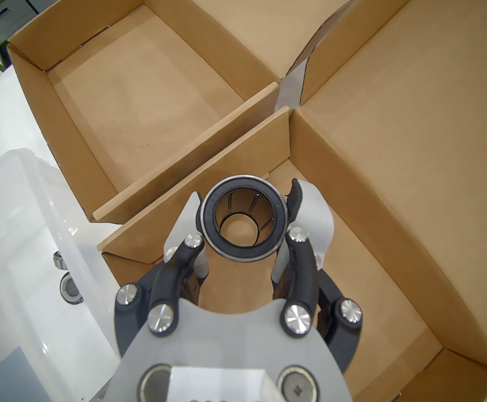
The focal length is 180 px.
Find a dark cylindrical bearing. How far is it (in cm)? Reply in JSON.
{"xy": [249, 196], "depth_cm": 11.6}
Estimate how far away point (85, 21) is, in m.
0.247
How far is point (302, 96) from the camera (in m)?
0.146
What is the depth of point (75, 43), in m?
0.260
